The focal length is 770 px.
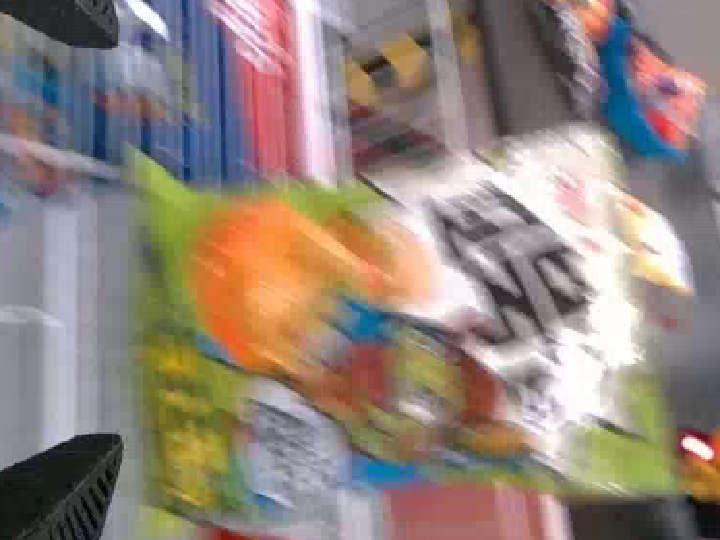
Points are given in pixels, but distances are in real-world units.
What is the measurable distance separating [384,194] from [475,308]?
0.222ft

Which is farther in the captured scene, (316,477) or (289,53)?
(289,53)

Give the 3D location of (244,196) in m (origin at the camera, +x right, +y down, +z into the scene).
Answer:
(-0.050, -0.032, 0.336)

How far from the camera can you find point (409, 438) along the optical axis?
0.949 ft

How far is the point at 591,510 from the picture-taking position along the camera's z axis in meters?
2.764

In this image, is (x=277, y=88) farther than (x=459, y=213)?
Yes

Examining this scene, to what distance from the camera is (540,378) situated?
0.291 meters

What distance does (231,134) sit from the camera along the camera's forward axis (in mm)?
440

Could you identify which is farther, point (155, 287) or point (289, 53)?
point (289, 53)

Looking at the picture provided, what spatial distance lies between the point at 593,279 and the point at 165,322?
0.177m

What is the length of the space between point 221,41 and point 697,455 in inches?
121.91

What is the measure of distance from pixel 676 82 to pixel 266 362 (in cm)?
143.2

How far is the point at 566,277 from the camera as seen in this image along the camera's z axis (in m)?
0.308

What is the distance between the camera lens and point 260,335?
0.308 metres

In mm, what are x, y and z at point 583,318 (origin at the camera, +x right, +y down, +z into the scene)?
(90, 20, 303)

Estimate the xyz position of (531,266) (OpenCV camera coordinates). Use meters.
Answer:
(0.070, -0.002, 0.308)

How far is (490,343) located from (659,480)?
0.293 feet

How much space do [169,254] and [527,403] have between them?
0.522 ft

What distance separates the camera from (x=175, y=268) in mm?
324

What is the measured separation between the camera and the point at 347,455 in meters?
0.303

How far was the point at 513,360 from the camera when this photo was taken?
0.955 feet
